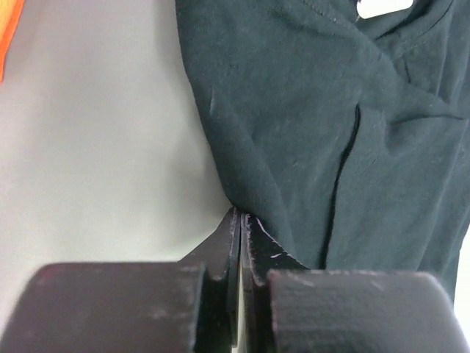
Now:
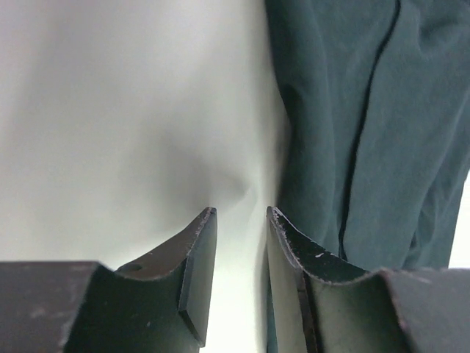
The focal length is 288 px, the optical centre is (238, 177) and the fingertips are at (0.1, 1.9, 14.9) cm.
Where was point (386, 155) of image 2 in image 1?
[362, 253]
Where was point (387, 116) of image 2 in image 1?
[358, 216]
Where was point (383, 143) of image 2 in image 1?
[357, 242]
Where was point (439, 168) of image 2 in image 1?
[423, 254]
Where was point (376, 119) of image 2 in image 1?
[345, 223]
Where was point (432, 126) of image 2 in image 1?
[411, 216]
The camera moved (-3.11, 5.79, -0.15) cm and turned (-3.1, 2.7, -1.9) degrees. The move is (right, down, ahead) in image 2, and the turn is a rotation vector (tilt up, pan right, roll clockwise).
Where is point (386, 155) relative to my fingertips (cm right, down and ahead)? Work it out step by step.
In image 1: (362, 253)
Lens distortion: small
Without the rotation = (362, 253) rotated by (3.1, -2.7, 1.9) degrees = (343, 239)
Shift in y = 239 - 155 = 84 px
Pixels from centre = 239 - 177 = 62 px
Depth = (focal length * move down - pixels from centre * move ahead) / shift = (288 * 5.79 - 62 * (-0.15)) / 84 = (1667.52 - (-9.3)) / 84 = 1676.82 / 84 = 20.0 cm
Right of the camera = (x - centre x) * depth / focal length = (386 - 238) * 20.0 / 288 = 10.3 cm
Down from the camera = (y - centre y) * depth / focal length = (155 - 177) * 20.0 / 288 = -1.5 cm
Offset = (right, down, depth) - fingertips = (10.3, -1.5, 20.0) - (0.1, 1.9, 14.9) = (10.2, -3.4, 5.1) cm
Between the fingers? no
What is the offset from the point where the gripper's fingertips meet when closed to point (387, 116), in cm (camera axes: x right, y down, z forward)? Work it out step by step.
In image 1: (358, 216)
Lens distortion: small
Without the rotation = (358, 216) rotated by (3.1, -2.7, 1.9) degrees = (341, 203)
Shift in y = 203 - 116 = 87 px
Pixels from centre = 203 - 177 = 26 px
Depth = (focal length * move down - pixels from centre * move ahead) / shift = (288 * 5.79 - 26 * (-0.15)) / 87 = (1667.52 - (-3.9)) / 87 = 1671.42 / 87 = 19.2 cm
Right of the camera = (x - centre x) * depth / focal length = (387 - 238) * 19.2 / 288 = 9.9 cm
Down from the camera = (y - centre y) * depth / focal length = (116 - 177) * 19.2 / 288 = -4.1 cm
Offset = (right, down, depth) - fingertips = (9.9, -4.1, 19.2) - (0.1, 1.9, 14.9) = (9.8, -6.0, 4.3) cm
Between the fingers? no
